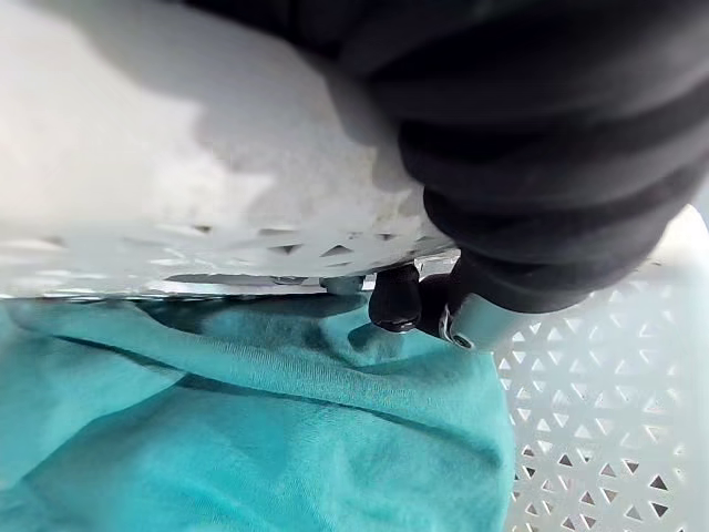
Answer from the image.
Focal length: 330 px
Q1. Could you work out the distance between the point at <435, 180> and the point at <387, 195>? (Unit: centimetres)
A1. 1.1 cm

Q2. Check if the point at <623, 228> is closer to camera than the point at <249, 131>.
A2. No

Q3. Can you tell how far the point at <387, 195> is from the camera? (Unit: centimetres)
A3. 6.8 cm

Q4. Tell me the distance between the camera and the point at <435, 180>. (Unit: centimetres)
A4. 6.2 cm

Q5. For this image, is the camera closer to the point at <286, 193> or not, when compared with the point at <90, 275>?
A5. Yes

Q6. The point at <286, 193> is how far from the point at <90, 275>? (Unit: centimetres)
A6. 7.0 cm

Q7. Check whether the distance from the camera to the point at <125, 262> is below 15 cm.
A7. Yes

